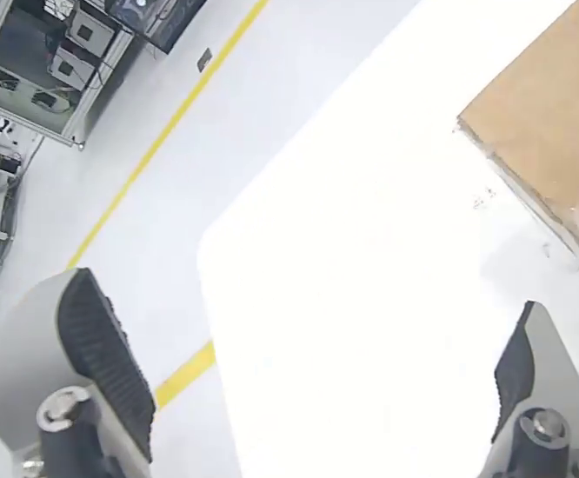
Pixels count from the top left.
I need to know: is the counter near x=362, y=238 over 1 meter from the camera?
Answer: no
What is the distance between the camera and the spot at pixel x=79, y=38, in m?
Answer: 3.07 meters
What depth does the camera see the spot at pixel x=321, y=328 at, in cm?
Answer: 48 centimeters
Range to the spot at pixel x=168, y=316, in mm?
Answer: 1895 millimeters
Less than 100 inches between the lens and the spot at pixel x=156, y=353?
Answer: yes
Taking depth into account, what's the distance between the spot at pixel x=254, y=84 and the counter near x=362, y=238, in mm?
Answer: 1661 millimeters
